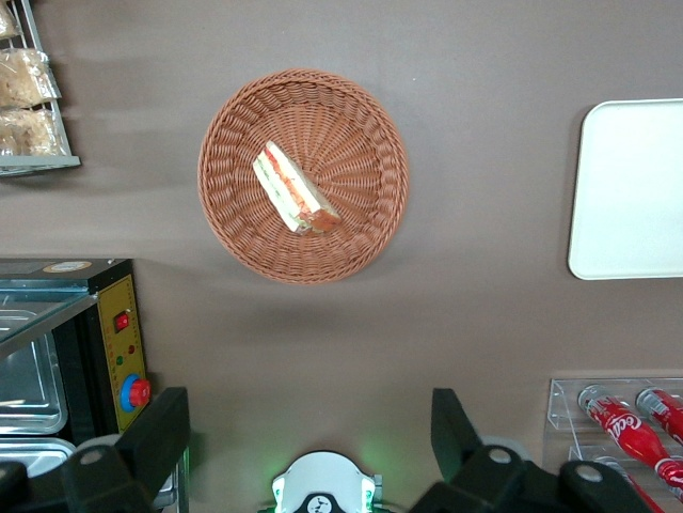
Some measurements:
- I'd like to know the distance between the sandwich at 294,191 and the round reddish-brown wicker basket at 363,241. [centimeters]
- 14.0 centimetres
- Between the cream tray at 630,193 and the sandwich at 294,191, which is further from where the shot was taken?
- the cream tray
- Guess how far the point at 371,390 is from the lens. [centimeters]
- 71.4 centimetres
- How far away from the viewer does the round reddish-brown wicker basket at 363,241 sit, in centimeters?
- 61.8 centimetres
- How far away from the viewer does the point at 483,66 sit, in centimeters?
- 58.1 centimetres
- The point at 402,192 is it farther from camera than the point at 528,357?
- no
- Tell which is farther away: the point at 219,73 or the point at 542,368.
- the point at 542,368
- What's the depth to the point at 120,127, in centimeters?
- 60.9 centimetres
